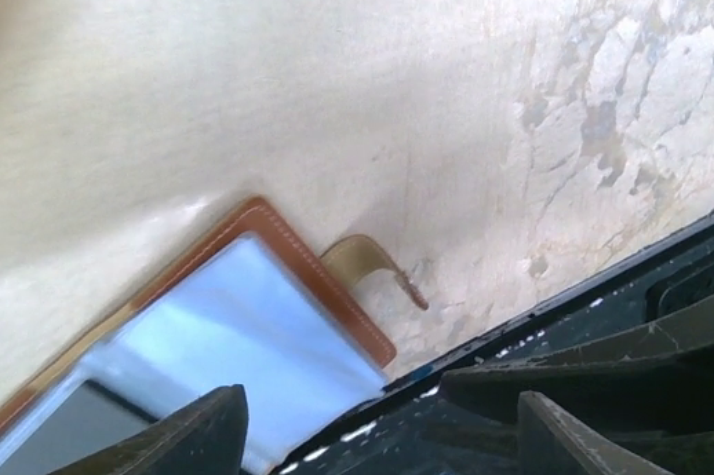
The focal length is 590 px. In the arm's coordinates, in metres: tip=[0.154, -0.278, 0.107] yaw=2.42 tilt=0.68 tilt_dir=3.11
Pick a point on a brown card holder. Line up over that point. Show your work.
Brown card holder: at (254, 216)
Going straight down, the gripper lands at: (268, 292)
Error right in the picture: about 0.002 m
Error up in the picture: about 0.023 m
Picture right, in the arm's axes = (cos(yaw), sin(yaw)) = (cos(2.42), sin(2.42)) = (-0.751, 0.661)
Picture up, in the arm's axes = (-sin(yaw), cos(yaw)) = (-0.661, -0.751)
Move = error right * picture right + error up * picture up = 0.002 * (-0.751, 0.661) + 0.023 * (-0.661, -0.751) = (-0.017, -0.016) m
Target = tip + move = (0.154, -0.278) + (-0.017, -0.016) = (0.137, -0.294) m
Distance to move = sqrt((-0.017)^2 + (-0.016)^2) = 0.023 m
Lined up before the move (within 0.02 m)? 0.023 >= 0.02, so no
